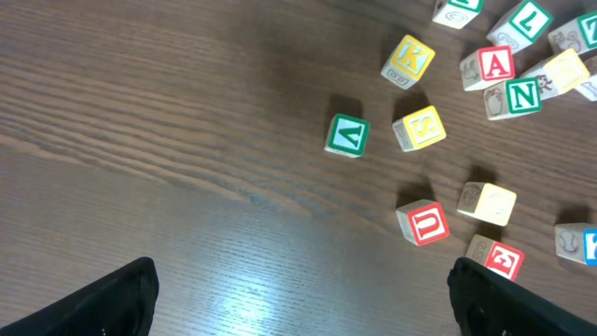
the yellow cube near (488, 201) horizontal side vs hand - right
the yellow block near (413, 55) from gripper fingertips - 23.1 cm
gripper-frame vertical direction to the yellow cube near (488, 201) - down
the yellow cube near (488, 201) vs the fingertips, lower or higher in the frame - higher
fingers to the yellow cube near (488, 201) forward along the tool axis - 14.9 cm
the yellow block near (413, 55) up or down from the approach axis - up
